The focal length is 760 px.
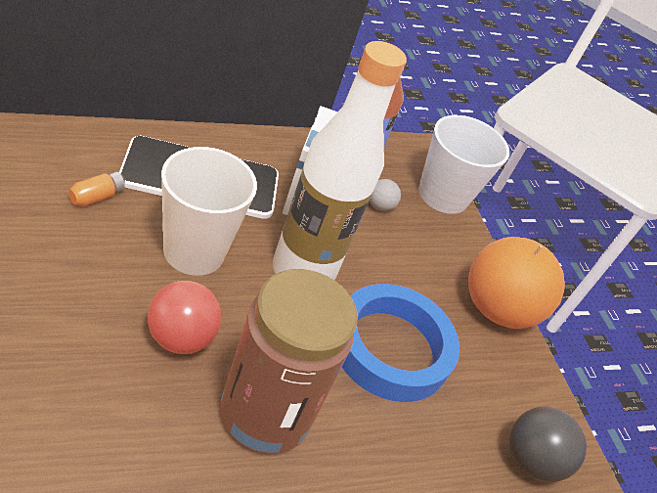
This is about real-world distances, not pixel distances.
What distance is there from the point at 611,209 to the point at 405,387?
2.082 metres

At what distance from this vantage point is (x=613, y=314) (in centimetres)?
215.2

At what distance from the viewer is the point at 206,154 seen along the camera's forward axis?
63.3 centimetres

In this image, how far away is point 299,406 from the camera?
0.506 m

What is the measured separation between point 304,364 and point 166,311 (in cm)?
13.7

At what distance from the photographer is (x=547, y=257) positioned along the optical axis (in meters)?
0.675

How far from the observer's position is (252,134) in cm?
80.3

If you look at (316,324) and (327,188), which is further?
(327,188)

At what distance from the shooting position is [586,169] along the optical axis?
1.761m

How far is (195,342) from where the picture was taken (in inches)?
22.21

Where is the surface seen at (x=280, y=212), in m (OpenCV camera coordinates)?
(-0.047, -0.033, 0.733)

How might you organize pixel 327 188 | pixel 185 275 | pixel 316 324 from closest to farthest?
pixel 316 324
pixel 327 188
pixel 185 275

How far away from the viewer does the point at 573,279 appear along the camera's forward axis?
2.208 m

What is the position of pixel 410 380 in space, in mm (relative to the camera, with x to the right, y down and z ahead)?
(65, 106, 608)

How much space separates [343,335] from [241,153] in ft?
1.157

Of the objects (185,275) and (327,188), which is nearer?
(327,188)

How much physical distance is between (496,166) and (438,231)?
0.086 m

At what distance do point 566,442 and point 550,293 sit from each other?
140mm

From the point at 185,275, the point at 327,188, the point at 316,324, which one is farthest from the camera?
the point at 185,275

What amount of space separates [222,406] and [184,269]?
0.141 m

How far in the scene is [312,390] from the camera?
1.623ft

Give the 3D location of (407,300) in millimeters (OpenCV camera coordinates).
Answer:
(69, 47, 667)
